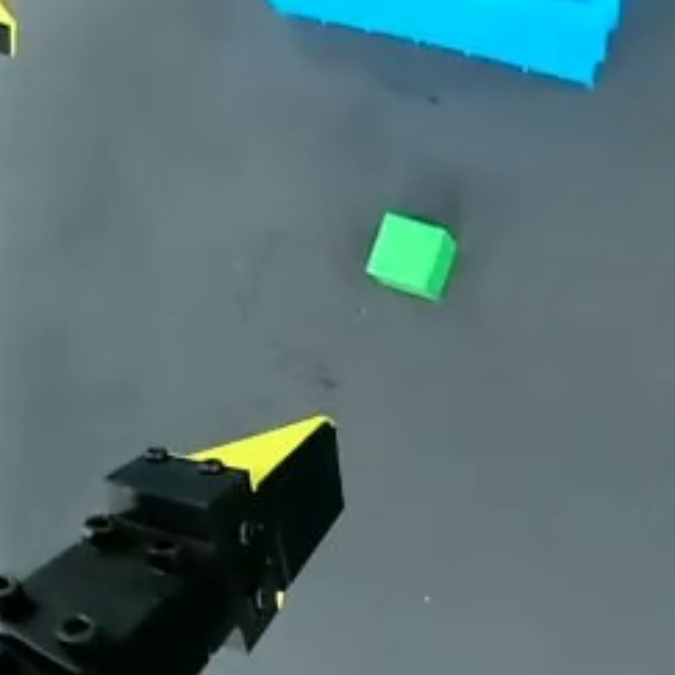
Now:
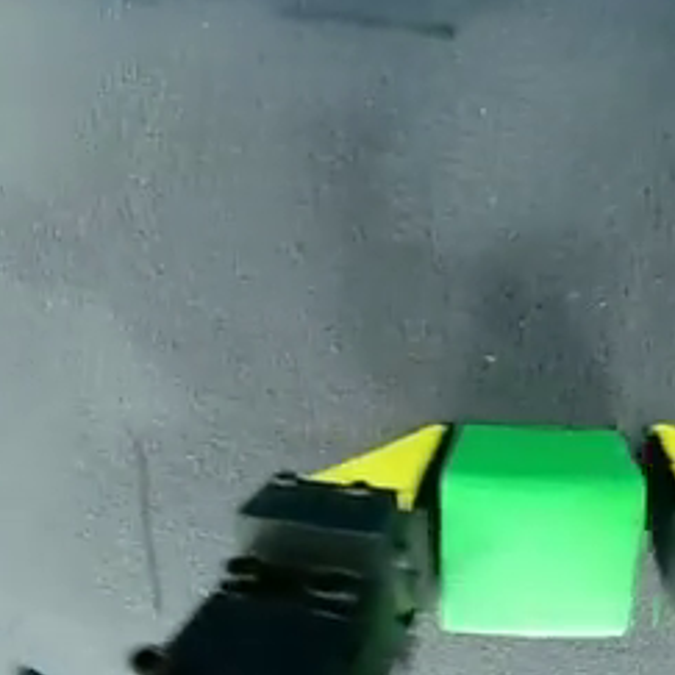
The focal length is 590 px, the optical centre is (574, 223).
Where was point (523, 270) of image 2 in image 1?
[438, 179]
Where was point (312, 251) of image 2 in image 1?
[371, 163]
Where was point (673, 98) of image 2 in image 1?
[503, 131]
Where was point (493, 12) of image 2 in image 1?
[450, 95]
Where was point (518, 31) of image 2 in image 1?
[457, 103]
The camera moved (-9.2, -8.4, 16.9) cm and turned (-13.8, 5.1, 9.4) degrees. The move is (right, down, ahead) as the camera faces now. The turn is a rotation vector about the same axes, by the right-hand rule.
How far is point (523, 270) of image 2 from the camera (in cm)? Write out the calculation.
Match in image 1: (438, 179)
Lens distortion: small
With the camera's turn undone = (438, 179) rotated by (13.8, -5.1, -9.4) degrees = (356, 58)
Shift in y = 58 - 270 = -212 px
Pixels from centre = 58 - 223 = -165 px
Depth = (focal length × move down - pixels from centre × move ahead) / shift = (590 × (-8.4) - (-165) × 16.9) / (-212) = (-4956 - (-2788.5)) / (-212) = -2167.5 / (-212) = 10.2 cm
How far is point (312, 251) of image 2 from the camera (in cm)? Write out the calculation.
Match in image 1: (371, 163)
Lens distortion: too large to triangulate
Estimated depth ≈ 10.0 cm
